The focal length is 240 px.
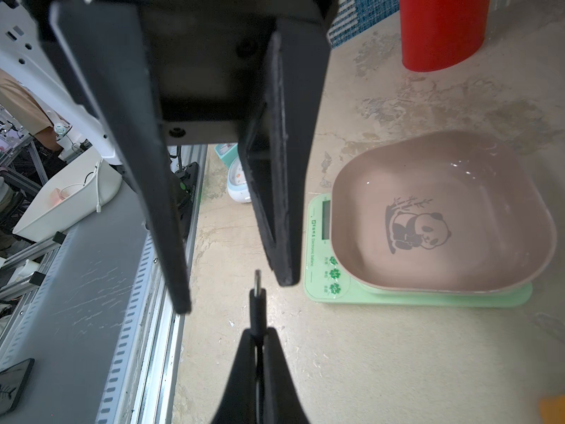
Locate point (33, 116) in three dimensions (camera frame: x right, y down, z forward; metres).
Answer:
(-1.173, -0.419, 1.010)

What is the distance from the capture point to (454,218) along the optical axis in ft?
0.877

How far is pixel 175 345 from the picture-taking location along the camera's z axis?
0.327 meters

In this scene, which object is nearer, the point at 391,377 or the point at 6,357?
the point at 391,377

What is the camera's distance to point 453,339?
0.714 ft

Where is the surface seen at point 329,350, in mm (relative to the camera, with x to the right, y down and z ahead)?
(47, 131, 248)

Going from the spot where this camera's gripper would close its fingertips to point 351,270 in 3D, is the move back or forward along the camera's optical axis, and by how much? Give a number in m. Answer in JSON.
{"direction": "forward", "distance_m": 0.148}

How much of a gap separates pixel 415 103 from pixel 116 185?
0.742 metres

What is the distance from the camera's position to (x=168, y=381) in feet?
0.989

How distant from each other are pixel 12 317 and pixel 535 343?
0.988 m

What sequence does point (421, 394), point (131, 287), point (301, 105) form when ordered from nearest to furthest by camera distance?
point (301, 105)
point (421, 394)
point (131, 287)

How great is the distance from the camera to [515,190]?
23.9 cm

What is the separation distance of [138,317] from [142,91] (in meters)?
0.428

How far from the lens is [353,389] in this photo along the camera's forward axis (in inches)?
8.87

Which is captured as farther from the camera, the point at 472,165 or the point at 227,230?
the point at 227,230

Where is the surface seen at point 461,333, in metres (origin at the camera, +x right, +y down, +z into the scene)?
(0.150, 0.096, 0.218)

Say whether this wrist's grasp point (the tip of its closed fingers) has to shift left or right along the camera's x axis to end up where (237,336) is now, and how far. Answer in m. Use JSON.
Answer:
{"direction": "left", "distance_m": 0.050}

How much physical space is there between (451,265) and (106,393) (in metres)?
0.475

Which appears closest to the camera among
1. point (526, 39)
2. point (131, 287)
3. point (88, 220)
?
point (526, 39)

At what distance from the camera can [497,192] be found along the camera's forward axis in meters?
0.259

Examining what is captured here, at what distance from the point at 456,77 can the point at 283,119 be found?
413mm

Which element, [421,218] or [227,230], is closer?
[421,218]

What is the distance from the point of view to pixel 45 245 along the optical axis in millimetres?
665

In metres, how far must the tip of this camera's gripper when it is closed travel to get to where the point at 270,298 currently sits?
0.215

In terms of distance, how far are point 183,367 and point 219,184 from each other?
0.302 metres

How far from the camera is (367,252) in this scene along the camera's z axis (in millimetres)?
284

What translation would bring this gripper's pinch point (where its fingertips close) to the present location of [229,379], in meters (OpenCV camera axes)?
(-0.008, -0.004, -0.026)
